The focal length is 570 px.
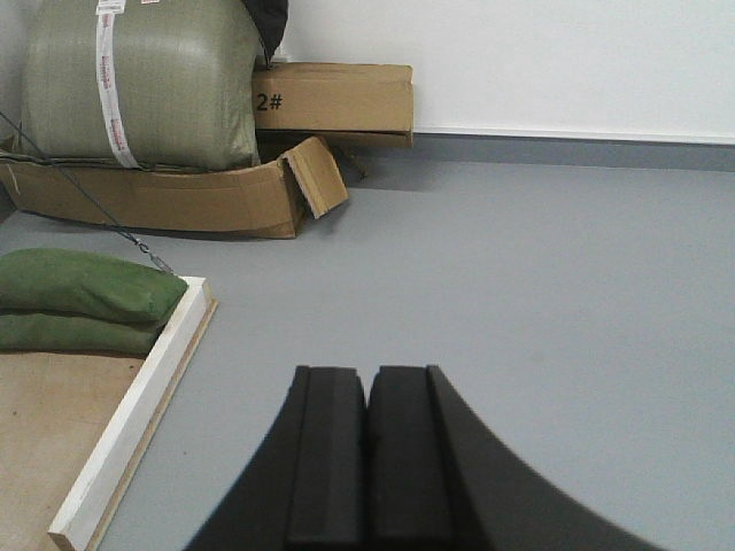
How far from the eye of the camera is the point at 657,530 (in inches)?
39.61

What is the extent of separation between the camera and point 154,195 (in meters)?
1.651

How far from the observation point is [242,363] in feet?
4.394

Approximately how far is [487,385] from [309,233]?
759mm

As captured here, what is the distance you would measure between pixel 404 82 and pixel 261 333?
2.897 feet

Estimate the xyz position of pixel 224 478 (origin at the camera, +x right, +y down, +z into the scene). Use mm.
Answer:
(-275, 430, 1104)

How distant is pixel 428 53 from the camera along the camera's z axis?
75.11 inches

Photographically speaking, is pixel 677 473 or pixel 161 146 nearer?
pixel 677 473

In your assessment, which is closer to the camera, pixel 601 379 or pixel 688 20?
pixel 601 379

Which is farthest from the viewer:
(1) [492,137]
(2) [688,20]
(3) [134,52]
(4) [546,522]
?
(1) [492,137]

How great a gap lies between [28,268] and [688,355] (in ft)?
5.072

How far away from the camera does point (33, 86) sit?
4.942 feet

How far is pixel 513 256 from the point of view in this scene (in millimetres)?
1651

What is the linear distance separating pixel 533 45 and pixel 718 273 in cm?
89.3

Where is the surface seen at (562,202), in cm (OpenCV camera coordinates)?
(64.6, -17.9, 188.1)

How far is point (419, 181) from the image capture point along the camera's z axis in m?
2.009

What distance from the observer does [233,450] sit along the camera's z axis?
3.776ft
